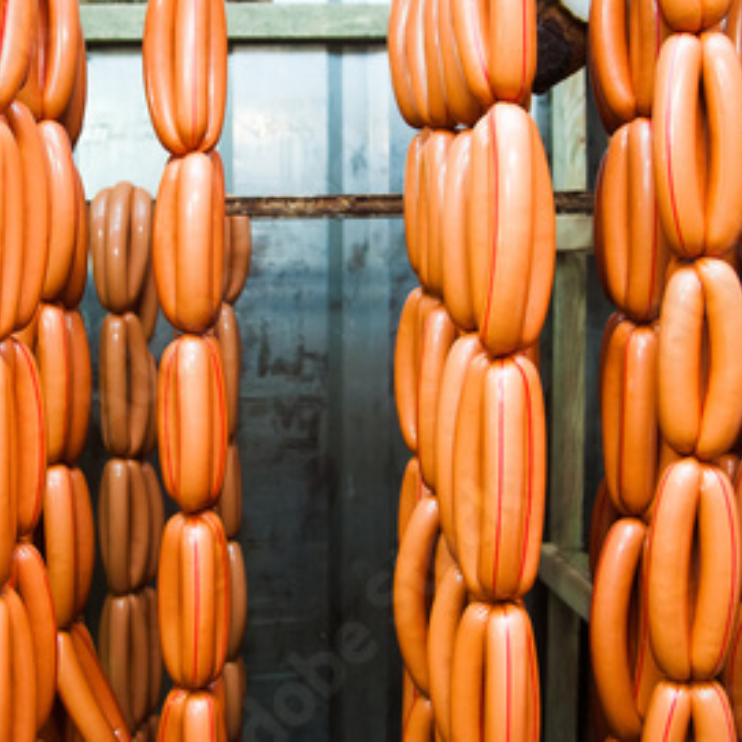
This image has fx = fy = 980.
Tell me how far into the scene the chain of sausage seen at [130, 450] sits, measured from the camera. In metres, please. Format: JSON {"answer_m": 0.844}
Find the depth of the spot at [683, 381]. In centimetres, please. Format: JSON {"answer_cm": 59.4}
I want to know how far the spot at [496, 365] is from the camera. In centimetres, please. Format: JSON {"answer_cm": 55.0}
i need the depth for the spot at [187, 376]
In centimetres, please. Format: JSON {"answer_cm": 62.1}
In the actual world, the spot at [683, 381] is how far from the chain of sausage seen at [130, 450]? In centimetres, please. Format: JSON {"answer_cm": 45.7}
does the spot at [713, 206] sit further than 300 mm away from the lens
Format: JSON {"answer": true}
